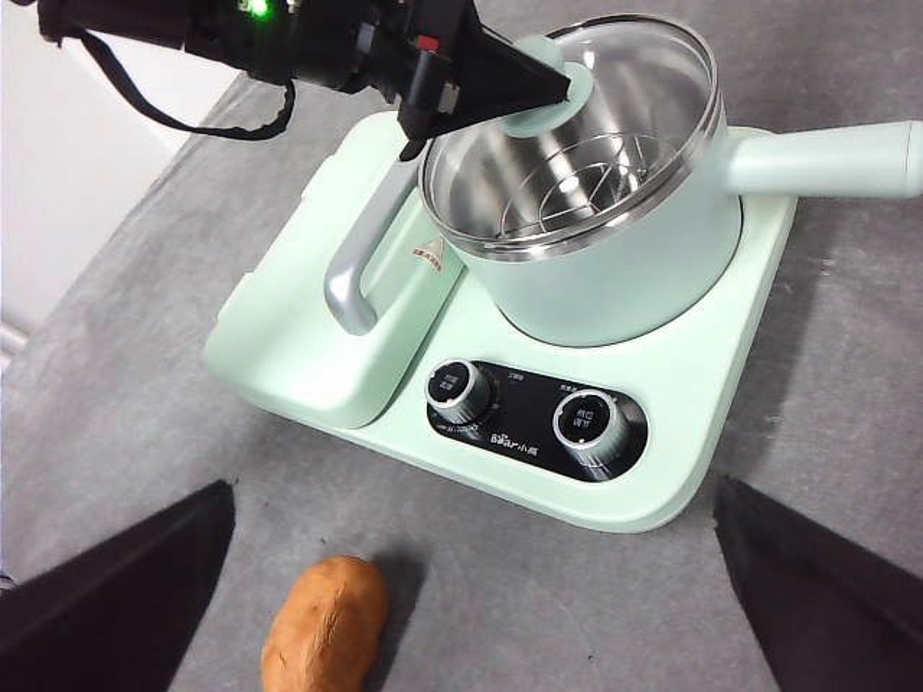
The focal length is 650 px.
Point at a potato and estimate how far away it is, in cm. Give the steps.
Position in the image: (325, 632)
Endpoints: (276, 615), (380, 641)
Size in the image = sqrt((380 - 276)^2 + (641 - 615)^2) = 107 px
Physical size: about 5.9 cm
Distance from the camera = focal length * physical size / size in the image = 650 * 5.9 / 107 = 35.8 cm
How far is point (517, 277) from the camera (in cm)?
31.9
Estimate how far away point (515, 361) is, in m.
0.376
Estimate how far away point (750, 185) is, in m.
0.300
